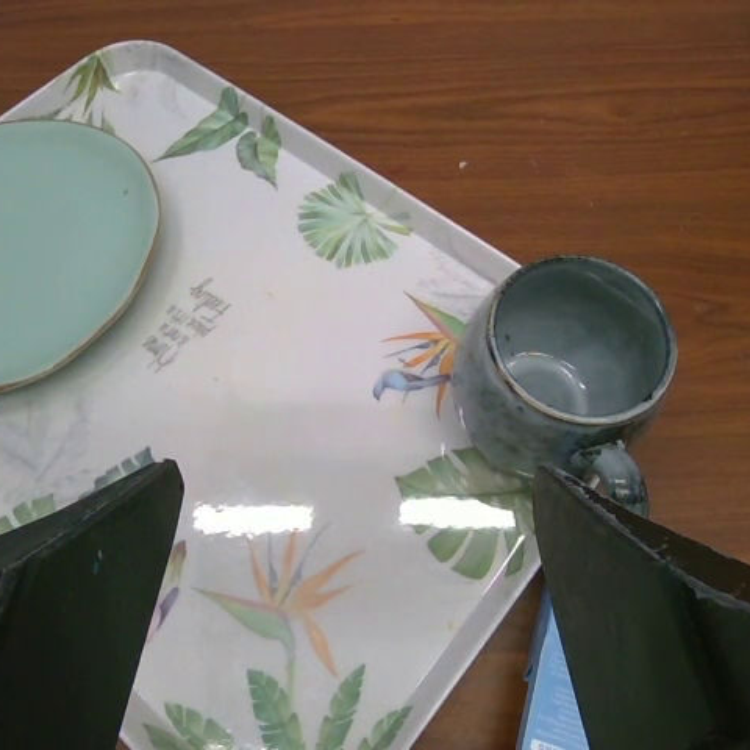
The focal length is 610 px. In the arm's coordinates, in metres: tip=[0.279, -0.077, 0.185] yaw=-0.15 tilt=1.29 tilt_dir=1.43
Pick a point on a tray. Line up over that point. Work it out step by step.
Tray: pixel (355, 553)
Where the gripper would land: (382, 577)
Offset right in the image ≈ -0.013 m
Offset up in the image ≈ 0.011 m
Image right, in the arm's axes = (cos(yaw), sin(yaw)) = (cos(-0.15), sin(-0.15)) = (0.989, -0.149)
Image up, in the arm's axes = (-sin(yaw), cos(yaw)) = (0.149, 0.989)
Move = offset right × image right + offset up × image up = -0.013 × (0.989, -0.149) + 0.011 × (0.149, 0.989) = (-0.011, 0.013) m
Goal = tip + move = (0.279, -0.077) + (-0.011, 0.013) = (0.268, -0.064) m
Distance to move = √((-0.011)² + 0.013²) = 0.017 m
Lined up to begin with (within 0.02 m)? 0.017 < 0.02, so yes
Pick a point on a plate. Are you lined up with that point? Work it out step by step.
Plate: pixel (19, 227)
Where the gripper would land: (382, 577)
Offset right in the image ≈ -0.227 m
Offset up in the image ≈ 0.209 m
Image right, in the arm's axes = (cos(yaw), sin(yaw)) = (cos(-0.15), sin(-0.15)) = (0.989, -0.149)
Image up, in the arm's axes = (-sin(yaw), cos(yaw)) = (0.149, 0.989)
Move = offset right × image right + offset up × image up = -0.227 × (0.989, -0.149) + 0.209 × (0.149, 0.989) = (-0.193, 0.241) m
Goal = tip + move = (0.279, -0.077) + (-0.193, 0.241) = (0.086, 0.164) m
Distance to move = √((-0.193)² + 0.241²) = 0.309 m
Lined up (within 0.02 m)? 0.309 ≥ 0.02, so no
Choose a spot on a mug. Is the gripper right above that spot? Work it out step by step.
Mug: pixel (567, 352)
Where the gripper would land: (382, 577)
Offset right in the image ≈ 0.100 m
Offset up in the image ≈ 0.110 m
Image right, in the arm's axes = (cos(yaw), sin(yaw)) = (cos(-0.15), sin(-0.15)) = (0.989, -0.149)
Image up, in the arm's axes = (-sin(yaw), cos(yaw)) = (0.149, 0.989)
Move = offset right × image right + offset up × image up = 0.100 × (0.989, -0.149) + 0.110 × (0.149, 0.989) = (0.115, 0.094) m
Goal = tip + move = (0.279, -0.077) + (0.115, 0.094) = (0.394, 0.017) m
Distance to move = √(0.115² + 0.094²) = 0.149 m
Lined up (within 0.02 m)? 0.149 ≥ 0.02, so no
